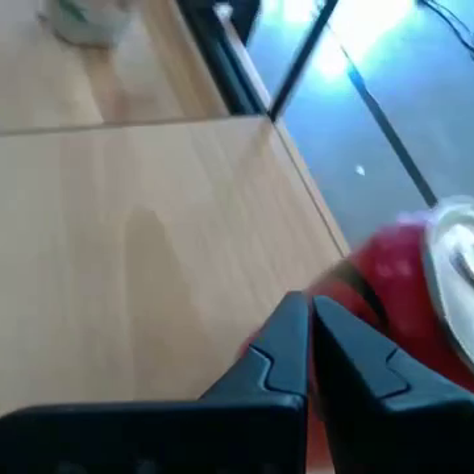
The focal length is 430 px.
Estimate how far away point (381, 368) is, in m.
0.067
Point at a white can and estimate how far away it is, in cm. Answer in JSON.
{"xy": [90, 21], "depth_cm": 29.0}
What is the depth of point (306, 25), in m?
2.049
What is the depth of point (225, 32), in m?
0.354
